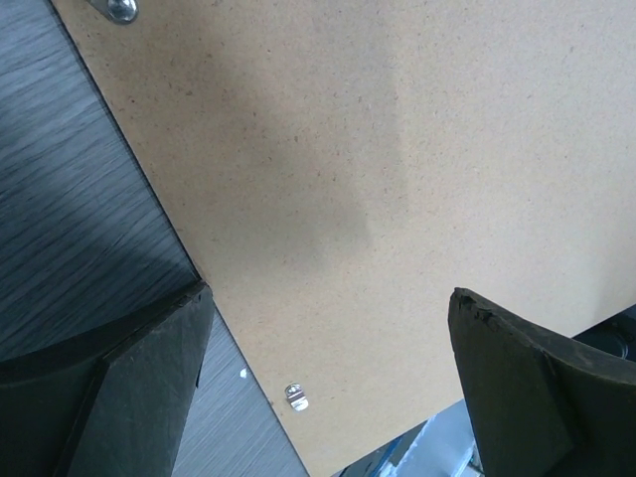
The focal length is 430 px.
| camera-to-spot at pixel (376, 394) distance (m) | 0.270 |
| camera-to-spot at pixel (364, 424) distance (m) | 0.284 |
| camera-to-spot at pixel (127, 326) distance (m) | 0.100 |
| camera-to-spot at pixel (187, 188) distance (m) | 0.130 |
